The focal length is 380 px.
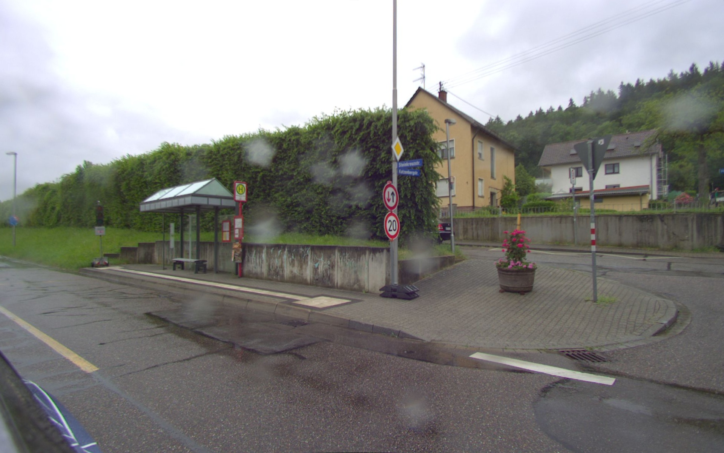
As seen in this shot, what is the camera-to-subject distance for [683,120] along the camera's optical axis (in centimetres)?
1743

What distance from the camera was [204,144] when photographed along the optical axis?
17648mm

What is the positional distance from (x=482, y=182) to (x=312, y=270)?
2174cm

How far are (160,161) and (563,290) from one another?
18833mm

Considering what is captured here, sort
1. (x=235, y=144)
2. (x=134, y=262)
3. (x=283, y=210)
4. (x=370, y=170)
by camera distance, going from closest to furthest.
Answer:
(x=370, y=170), (x=283, y=210), (x=235, y=144), (x=134, y=262)

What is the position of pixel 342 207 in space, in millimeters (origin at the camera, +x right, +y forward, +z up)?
(-463, 12151, 562)

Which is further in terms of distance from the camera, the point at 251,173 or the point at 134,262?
the point at 134,262

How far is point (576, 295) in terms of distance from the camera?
7298 mm

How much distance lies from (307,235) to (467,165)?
1713 centimetres

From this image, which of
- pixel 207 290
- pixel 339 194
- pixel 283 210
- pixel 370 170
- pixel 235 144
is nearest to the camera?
pixel 207 290

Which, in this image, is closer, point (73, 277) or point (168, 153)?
point (73, 277)

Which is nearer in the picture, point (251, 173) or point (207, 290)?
point (207, 290)

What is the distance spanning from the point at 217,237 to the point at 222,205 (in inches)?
181

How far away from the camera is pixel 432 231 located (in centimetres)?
1050

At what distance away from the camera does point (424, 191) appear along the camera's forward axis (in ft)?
34.2

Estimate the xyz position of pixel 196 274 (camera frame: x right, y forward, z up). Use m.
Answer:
(-5.81, 13.68, -1.74)

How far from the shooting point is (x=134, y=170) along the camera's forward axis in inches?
826

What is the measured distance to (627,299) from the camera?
6.52 meters

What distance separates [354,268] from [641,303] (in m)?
5.57

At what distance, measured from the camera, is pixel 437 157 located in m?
10.8

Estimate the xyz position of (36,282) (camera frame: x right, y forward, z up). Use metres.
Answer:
(-10.79, 12.69, -1.89)

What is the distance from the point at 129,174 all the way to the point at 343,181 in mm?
16266

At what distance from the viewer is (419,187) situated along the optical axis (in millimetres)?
10386
